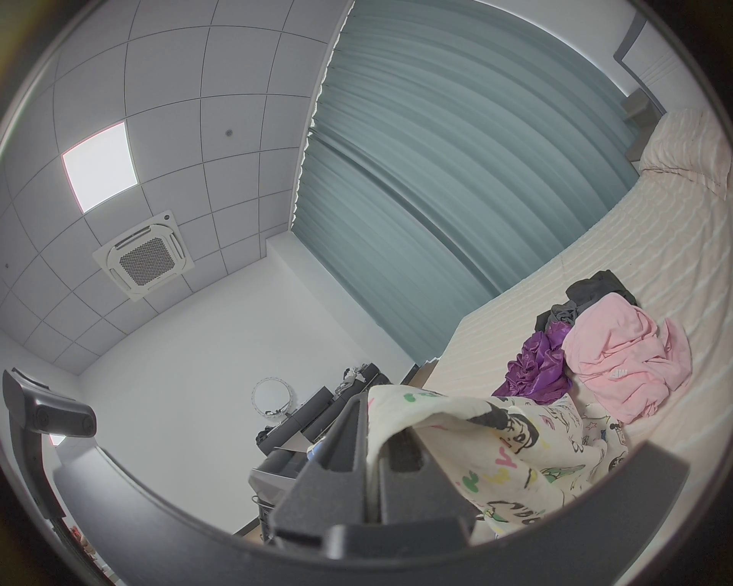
Q1. Where along the depth axis is pixel (x=355, y=353), counting from the camera?
A1. Around 2.61 metres.

Q2. How far is pixel (x=304, y=281) beyond pixel (x=430, y=145) as seen from the camera?
A2. Around 1.47 metres.

Q3. What depth would a depth sensor at the camera report for pixel (x=433, y=163)?
A3. Around 1.27 metres.

Q4. Give me the depth of pixel (x=298, y=240).
A4. Around 2.98 metres.

